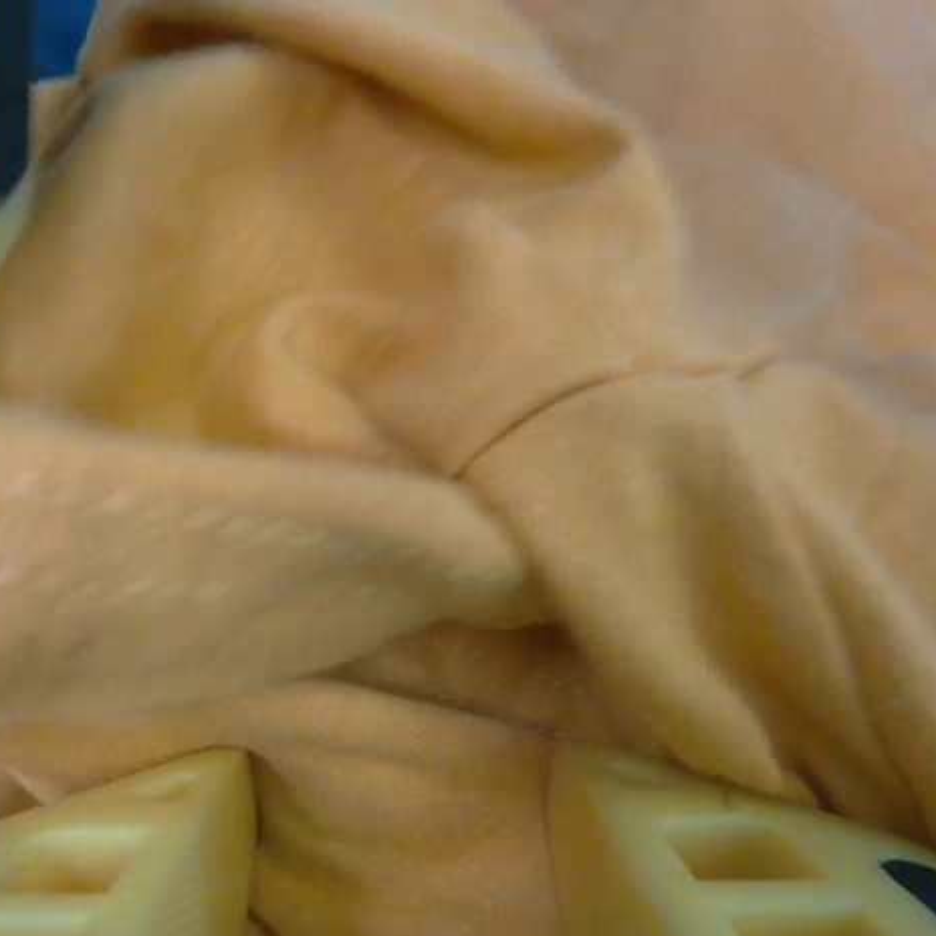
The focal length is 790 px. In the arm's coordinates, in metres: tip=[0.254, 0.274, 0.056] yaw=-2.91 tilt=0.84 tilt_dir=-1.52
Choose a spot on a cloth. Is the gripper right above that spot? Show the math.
Cloth: at (404, 807)
Going straight down, the gripper lands at: (404, 783)
Gap right in the image ≈ -0.002 m
Gap up in the image ≈ -0.003 m
Image right, in the arm's axes = (cos(yaw), sin(yaw)) = (cos(-2.91), sin(-2.91)) = (-0.973, -0.230)
Image up, in the arm's axes = (-sin(yaw), cos(yaw)) = (0.230, -0.973)
Move = gap right × image right + gap up × image up = -0.002 × (-0.973, -0.230) + (-0.003) × (0.230, -0.973) = (0.001, 0.003) m
New position = tip + move = (0.254, 0.274) + (0.001, 0.003) = (0.255, 0.277) m
Length of the move = √(0.001² + 0.003²) = 0.003 m
Lined up (within 0.02 m)? 0.003 < 0.02, so yes
